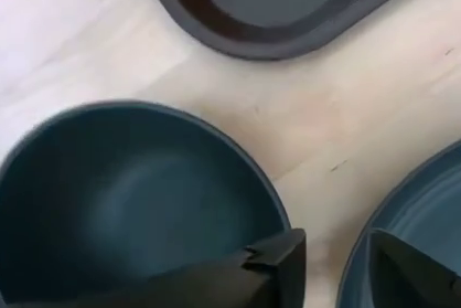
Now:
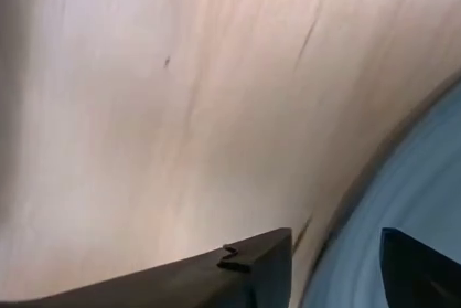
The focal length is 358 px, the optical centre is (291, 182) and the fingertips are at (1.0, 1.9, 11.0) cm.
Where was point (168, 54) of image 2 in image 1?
[453, 47]
